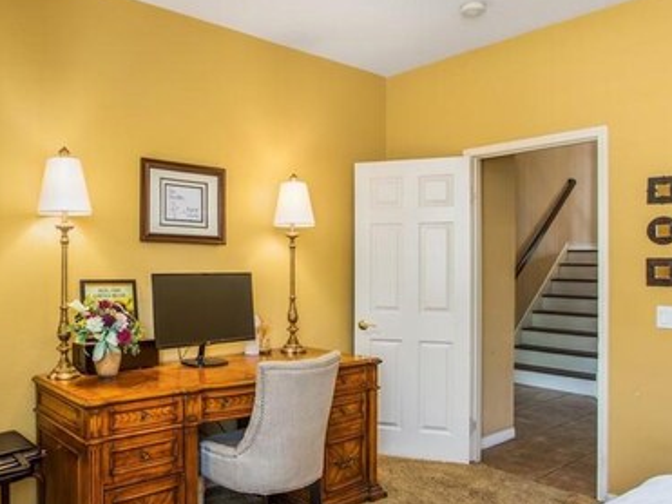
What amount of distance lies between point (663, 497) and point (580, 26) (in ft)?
9.28

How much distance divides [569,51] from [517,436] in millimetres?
2814

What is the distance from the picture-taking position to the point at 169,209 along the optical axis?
308 centimetres

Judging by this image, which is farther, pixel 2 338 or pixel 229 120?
pixel 229 120

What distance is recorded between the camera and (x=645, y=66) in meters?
3.39

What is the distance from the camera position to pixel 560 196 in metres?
7.31

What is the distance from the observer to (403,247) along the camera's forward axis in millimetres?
4006

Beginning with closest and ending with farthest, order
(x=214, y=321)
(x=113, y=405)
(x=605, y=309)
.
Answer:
(x=113, y=405) < (x=214, y=321) < (x=605, y=309)

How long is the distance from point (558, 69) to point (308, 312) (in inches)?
83.7

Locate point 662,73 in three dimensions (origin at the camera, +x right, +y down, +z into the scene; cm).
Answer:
(168, -93, 334)

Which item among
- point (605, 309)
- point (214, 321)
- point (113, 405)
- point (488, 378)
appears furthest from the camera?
point (488, 378)

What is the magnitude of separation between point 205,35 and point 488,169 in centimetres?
225

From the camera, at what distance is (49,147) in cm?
264

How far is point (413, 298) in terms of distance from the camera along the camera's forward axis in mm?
3966

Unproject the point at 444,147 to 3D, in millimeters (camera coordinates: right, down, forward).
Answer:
(731, -726, 4171)

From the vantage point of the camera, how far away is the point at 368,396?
10.6 ft

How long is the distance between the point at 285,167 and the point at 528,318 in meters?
4.34

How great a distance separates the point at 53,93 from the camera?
2655 mm

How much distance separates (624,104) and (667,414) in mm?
1684

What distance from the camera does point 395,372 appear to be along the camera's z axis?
13.0 feet

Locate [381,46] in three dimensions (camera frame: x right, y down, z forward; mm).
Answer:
(273, -1361, 3898)

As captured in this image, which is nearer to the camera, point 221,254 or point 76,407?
point 76,407
